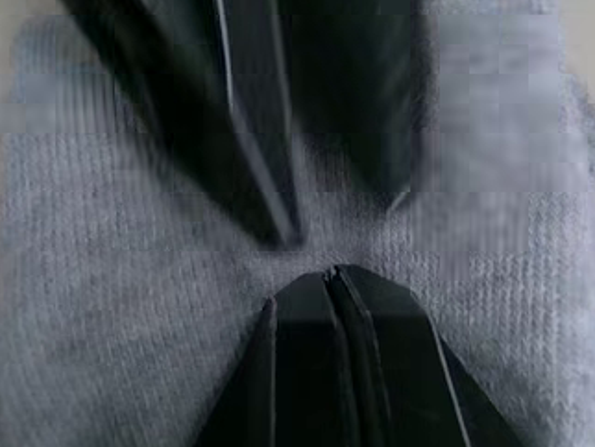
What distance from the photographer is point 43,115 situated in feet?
0.339

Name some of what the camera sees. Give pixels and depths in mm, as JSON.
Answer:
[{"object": "socks", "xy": [145, 388], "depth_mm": 83}]

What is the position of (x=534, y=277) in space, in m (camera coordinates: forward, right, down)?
(0.087, 0.028, 0.006)

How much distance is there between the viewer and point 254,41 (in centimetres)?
8.9

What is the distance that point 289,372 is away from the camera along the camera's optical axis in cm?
6.8

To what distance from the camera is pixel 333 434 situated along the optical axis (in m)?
0.062

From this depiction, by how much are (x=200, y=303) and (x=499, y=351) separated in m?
0.037

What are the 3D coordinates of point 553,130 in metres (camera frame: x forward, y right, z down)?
(0.096, 0.034, -0.012)

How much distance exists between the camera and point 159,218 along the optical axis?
0.096 m

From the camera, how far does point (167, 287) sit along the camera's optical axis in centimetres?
9.2

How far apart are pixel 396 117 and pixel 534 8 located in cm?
3.2

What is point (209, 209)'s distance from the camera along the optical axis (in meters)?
0.098

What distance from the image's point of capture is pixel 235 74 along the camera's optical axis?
8.8 cm

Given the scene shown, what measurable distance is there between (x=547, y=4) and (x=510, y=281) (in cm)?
4.7
